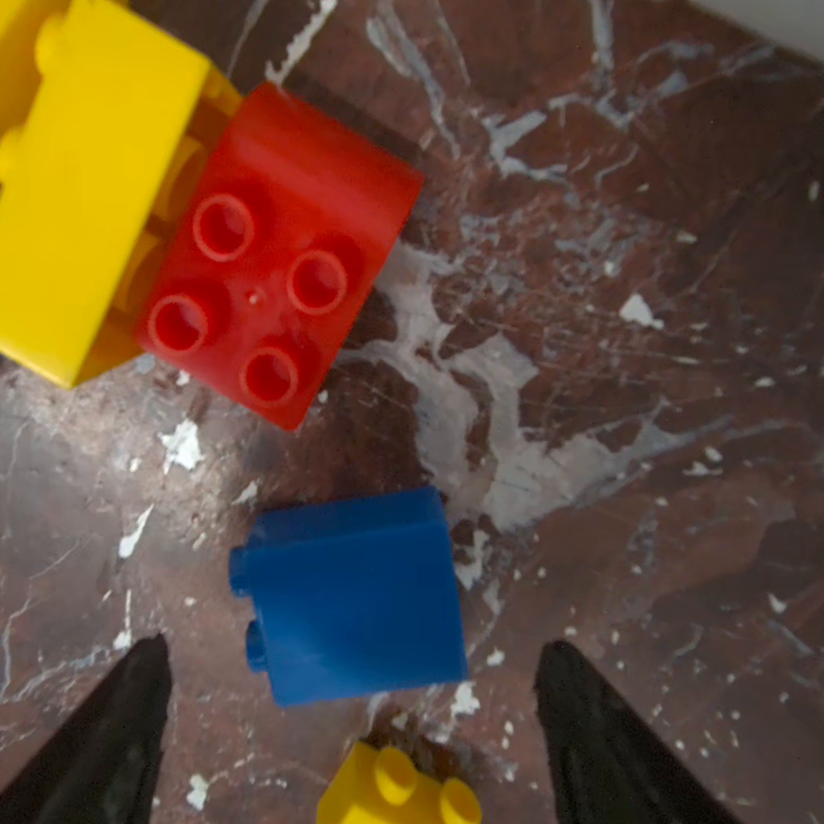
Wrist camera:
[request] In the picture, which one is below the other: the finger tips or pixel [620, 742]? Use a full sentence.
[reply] Pixel [620, 742] appears below the finger tips in the picture.
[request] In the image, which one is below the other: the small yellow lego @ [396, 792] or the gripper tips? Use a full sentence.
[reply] The small yellow lego @ [396, 792] appears below the gripper tips in the image.
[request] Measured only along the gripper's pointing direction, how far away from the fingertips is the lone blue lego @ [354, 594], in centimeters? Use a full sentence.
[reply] Ignoring sideways offset, the lone blue lego @ [354, 594] is ahead of the fingertips along the gripper's pointing direction by 0.9 centimeters.
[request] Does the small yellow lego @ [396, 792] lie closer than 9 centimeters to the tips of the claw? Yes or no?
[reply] yes
